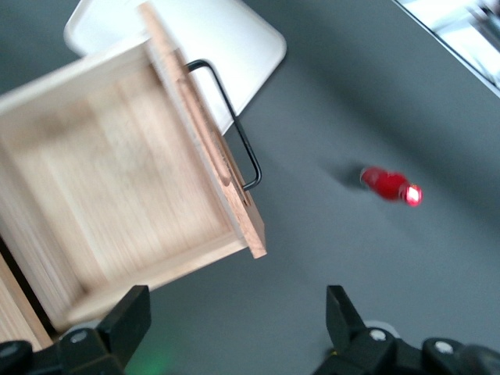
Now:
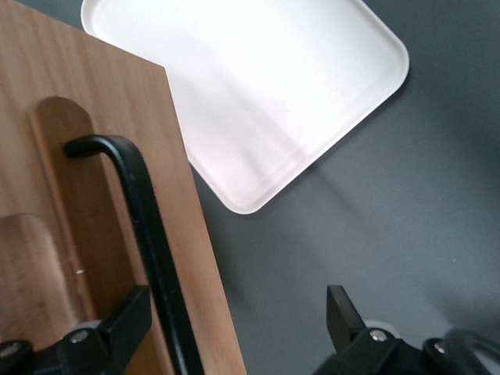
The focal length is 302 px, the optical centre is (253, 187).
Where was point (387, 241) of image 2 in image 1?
[292, 144]
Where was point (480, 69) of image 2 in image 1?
[316, 46]
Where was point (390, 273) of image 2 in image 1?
[297, 162]
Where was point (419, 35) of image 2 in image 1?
[285, 31]
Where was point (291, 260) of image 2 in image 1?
[242, 170]
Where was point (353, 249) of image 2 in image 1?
[276, 153]
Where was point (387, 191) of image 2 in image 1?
[287, 116]
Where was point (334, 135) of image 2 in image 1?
[253, 90]
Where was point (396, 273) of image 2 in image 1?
[300, 161]
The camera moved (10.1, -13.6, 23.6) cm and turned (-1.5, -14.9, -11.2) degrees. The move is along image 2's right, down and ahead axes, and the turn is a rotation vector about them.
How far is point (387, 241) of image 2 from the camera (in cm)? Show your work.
Same point in image 1: (292, 144)
Lens distortion: small
Without the rotation = (292, 144) rotated by (1.5, 14.9, 11.2) degrees = (386, 150)
Disparity in y = 150 - 241 = -91 px
Pixels from centre = 150 - 187 = -37 px
Depth = (focal length · move down - pixels from centre · move ahead) / disparity = (302 · (-13.6) - (-37) · 23.6) / (-91) = (-4107.2 - (-873.2)) / (-91) = -3234 / (-91) = 35.5 cm
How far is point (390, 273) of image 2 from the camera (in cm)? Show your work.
Same point in image 1: (297, 162)
Lens distortion: small
Without the rotation = (297, 162) rotated by (1.5, 14.9, 11.2) degrees = (387, 170)
Disparity in y = 170 - 273 = -103 px
Pixels from centre = 170 - 187 = -17 px
Depth = (focal length · move down - pixels from centre · move ahead) / disparity = (302 · (-13.6) - (-17) · 23.6) / (-103) = (-4107.2 - (-401.2)) / (-103) = -3706 / (-103) = 36.0 cm
